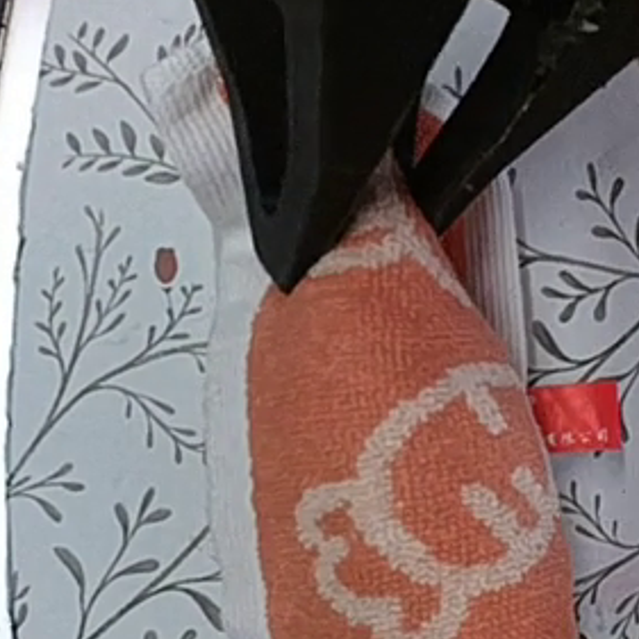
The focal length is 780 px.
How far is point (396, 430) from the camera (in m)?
0.118
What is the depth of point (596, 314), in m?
0.182
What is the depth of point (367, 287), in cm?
12.5
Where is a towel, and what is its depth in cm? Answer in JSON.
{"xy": [392, 540], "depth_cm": 11.6}
